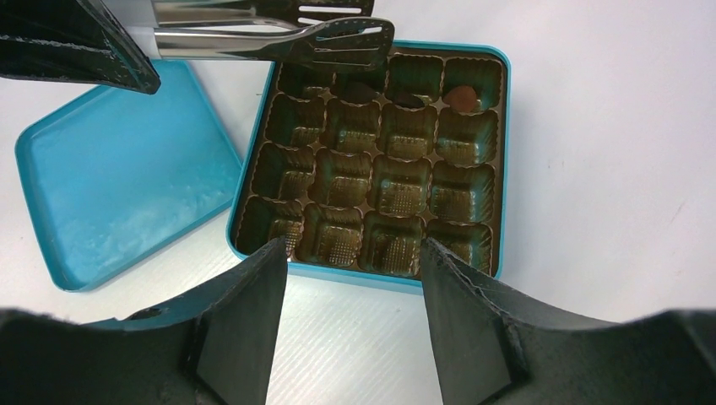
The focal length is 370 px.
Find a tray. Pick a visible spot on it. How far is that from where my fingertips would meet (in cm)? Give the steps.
Where the fingertips would meet: pixel (352, 245), depth ≈ 15.0 cm
Tray: pixel (374, 175), depth ≈ 28.6 cm
Ahead = object depth - fingertip depth = 28.6 - 15.0 = 13.6 cm
Right of the fingertips ≈ 1.6 cm
Down from the fingertips ≈ -3.9 cm
Total distance = √(ahead² + right² + down²) = √(13.6² + 1.6² + (-3.9)²) = 14.2 cm
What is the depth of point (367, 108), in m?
0.283
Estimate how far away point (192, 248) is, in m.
0.308
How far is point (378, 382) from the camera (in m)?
0.262
